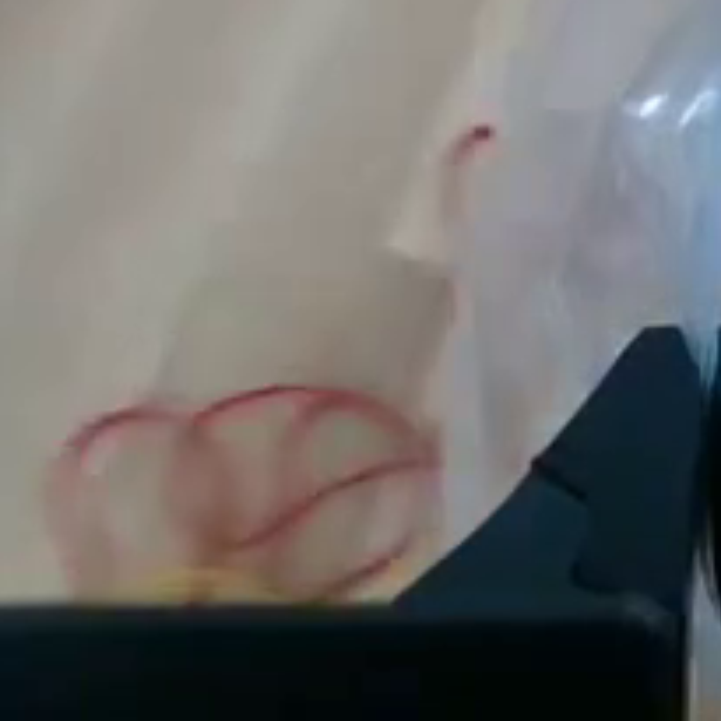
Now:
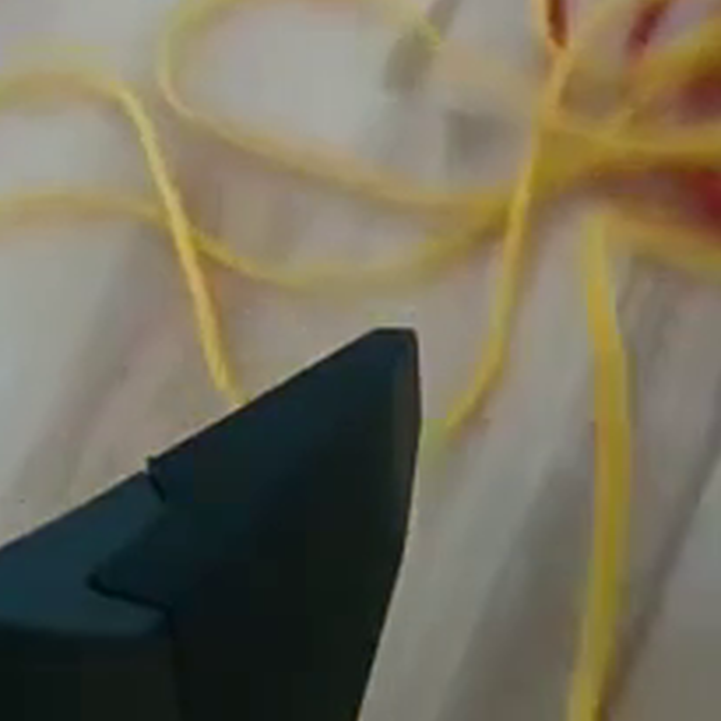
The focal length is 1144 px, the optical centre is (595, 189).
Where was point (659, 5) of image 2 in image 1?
hidden
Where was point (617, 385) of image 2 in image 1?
out of view
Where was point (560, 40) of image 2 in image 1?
hidden
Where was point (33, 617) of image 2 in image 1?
on the gripper
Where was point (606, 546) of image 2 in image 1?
out of view
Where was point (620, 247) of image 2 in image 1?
out of view
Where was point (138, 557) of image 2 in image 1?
on the gripper
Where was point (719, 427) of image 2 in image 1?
out of view
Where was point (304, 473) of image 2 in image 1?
on the gripper
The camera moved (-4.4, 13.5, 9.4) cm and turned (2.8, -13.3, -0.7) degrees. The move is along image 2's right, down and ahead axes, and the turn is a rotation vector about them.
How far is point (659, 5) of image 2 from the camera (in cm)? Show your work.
Match in image 1: hidden, so can't triangulate
Depth by eye ≈ 15.7 cm
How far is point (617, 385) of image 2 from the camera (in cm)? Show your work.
Match in image 1: out of view, so can't triangulate
Depth by eye ≈ 13.8 cm
